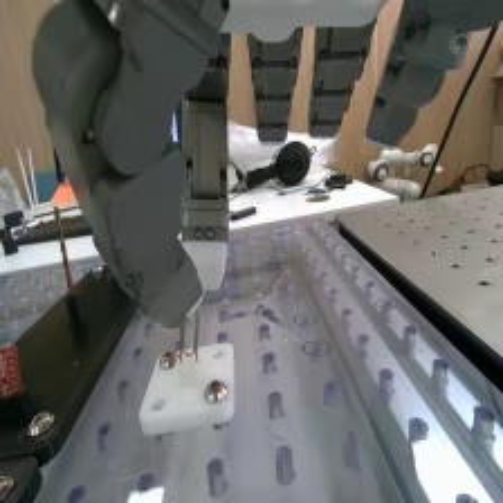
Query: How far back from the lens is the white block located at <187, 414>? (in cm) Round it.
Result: 12 cm
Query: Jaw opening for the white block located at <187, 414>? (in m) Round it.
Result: 0.04 m
